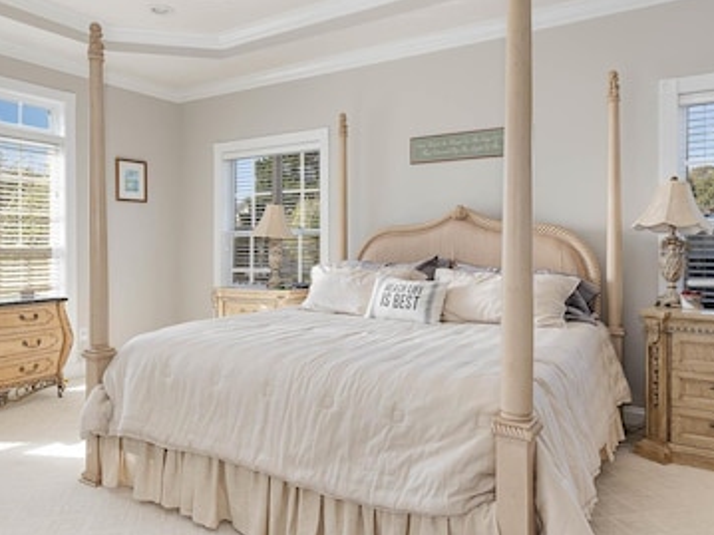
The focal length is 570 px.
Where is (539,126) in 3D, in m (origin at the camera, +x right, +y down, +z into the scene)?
(1.28, -0.99, 3.98)

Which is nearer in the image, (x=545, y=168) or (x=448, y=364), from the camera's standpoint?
(x=448, y=364)

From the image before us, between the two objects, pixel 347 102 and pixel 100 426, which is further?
pixel 347 102

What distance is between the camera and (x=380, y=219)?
185 inches

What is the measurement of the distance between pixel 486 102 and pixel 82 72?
11.5 ft

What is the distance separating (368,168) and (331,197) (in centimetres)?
45

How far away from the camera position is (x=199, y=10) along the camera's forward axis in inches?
164

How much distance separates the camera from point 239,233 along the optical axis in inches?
221

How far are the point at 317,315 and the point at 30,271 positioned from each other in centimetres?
280

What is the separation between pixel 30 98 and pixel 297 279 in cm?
273

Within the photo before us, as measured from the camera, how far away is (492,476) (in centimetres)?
176

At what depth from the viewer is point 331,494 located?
2004 mm

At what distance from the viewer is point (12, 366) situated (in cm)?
414

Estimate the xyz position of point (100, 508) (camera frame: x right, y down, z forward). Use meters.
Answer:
(-1.18, 1.10, 2.59)

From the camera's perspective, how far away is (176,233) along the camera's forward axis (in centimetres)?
594

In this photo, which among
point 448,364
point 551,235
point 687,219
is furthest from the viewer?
point 551,235

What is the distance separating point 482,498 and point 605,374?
5.46 ft

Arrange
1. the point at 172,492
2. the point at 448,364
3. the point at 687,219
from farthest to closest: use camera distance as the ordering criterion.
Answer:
the point at 687,219
the point at 172,492
the point at 448,364

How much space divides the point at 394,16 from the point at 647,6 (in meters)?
1.62

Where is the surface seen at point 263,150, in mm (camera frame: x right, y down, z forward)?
(-887, -1110, 5324)

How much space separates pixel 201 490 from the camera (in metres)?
2.43

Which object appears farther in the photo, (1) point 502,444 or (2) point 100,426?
(2) point 100,426

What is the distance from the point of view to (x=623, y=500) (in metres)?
2.70
